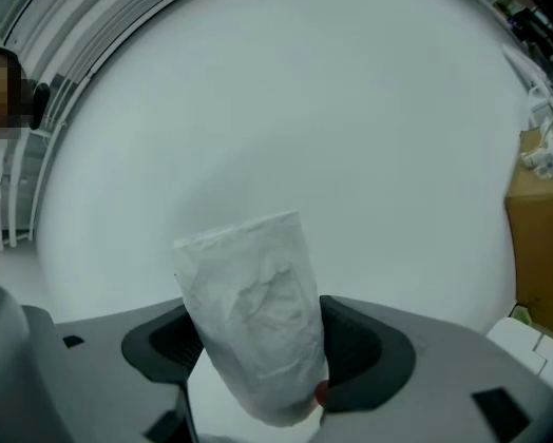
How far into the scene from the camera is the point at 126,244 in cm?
38.7

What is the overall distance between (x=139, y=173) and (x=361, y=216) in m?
0.616

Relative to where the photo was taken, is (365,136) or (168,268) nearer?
(365,136)

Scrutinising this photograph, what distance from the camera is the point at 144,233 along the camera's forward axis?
37.6 centimetres

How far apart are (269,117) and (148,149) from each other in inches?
14.91

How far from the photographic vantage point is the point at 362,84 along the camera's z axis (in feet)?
0.999

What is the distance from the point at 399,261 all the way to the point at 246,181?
1.289ft

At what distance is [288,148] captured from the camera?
0.328 meters

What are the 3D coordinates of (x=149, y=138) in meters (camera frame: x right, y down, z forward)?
(-0.391, -0.259, 0.368)

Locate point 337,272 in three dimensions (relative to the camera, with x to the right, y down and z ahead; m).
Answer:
(0.133, 0.111, 0.331)

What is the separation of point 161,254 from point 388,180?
1.960ft

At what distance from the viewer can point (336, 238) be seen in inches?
12.92

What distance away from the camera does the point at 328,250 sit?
331 mm

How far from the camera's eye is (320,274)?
334 mm

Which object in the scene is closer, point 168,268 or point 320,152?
point 320,152

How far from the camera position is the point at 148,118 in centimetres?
36.8

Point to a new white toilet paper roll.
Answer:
[256,309]
